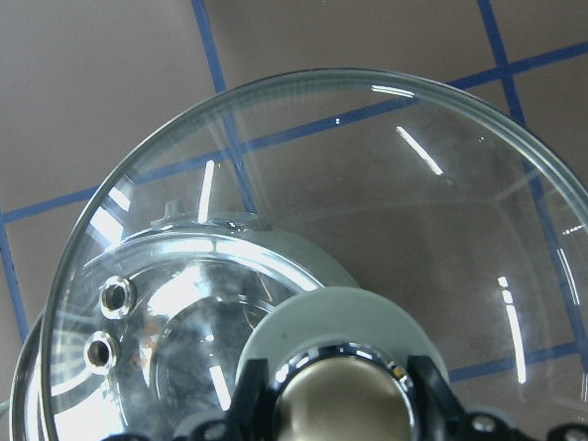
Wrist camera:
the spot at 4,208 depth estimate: 0.449 metres.
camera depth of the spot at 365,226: 0.369 metres.
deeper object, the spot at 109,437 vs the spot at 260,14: The spot at 260,14.
